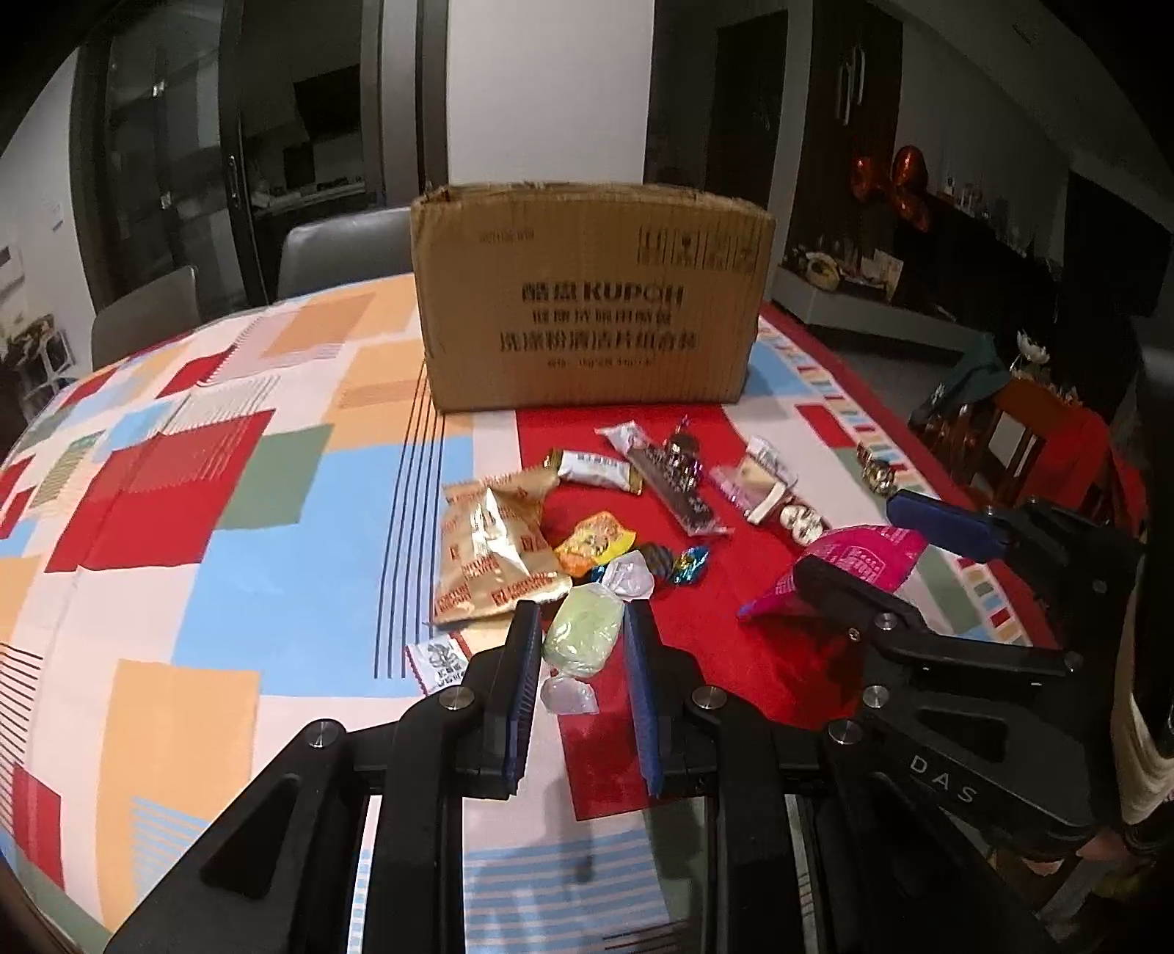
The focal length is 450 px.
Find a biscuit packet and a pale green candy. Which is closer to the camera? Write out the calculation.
Biscuit packet: pixel (499, 561), depth ≈ 18.9 cm
Pale green candy: pixel (580, 637), depth ≈ 11.3 cm
Compare the depths: 11.3 < 18.9
Answer: pale green candy
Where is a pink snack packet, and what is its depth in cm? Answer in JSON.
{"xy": [878, 555], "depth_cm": 14.1}
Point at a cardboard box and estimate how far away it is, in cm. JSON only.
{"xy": [560, 293], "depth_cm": 25.6}
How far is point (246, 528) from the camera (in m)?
0.229
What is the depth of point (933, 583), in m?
0.215
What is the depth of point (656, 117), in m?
2.714
